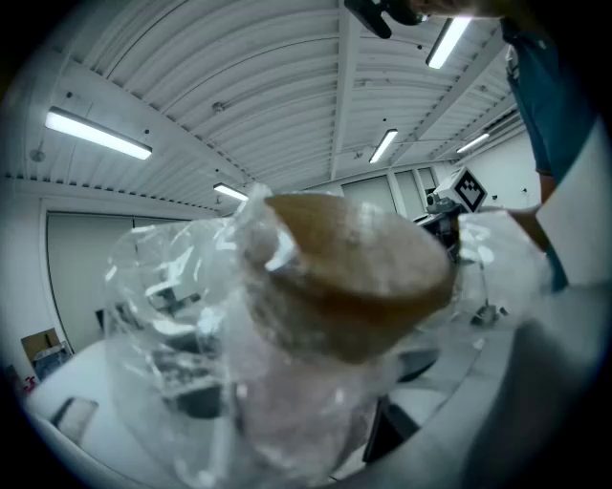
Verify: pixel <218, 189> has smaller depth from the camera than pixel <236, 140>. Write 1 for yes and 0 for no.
0
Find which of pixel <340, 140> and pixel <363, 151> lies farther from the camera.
pixel <363, 151>
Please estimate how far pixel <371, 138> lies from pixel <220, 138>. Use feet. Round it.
9
